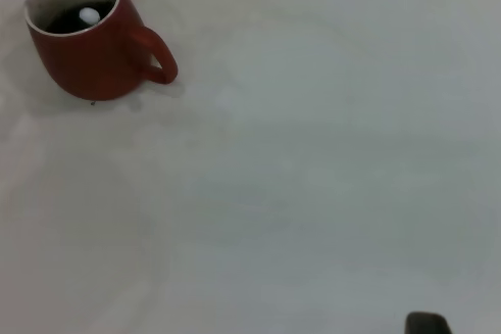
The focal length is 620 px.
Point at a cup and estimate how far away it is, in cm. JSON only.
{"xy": [92, 57], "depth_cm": 53.0}
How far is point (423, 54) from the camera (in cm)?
59.6
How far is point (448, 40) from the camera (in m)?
0.604
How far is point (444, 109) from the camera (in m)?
0.565
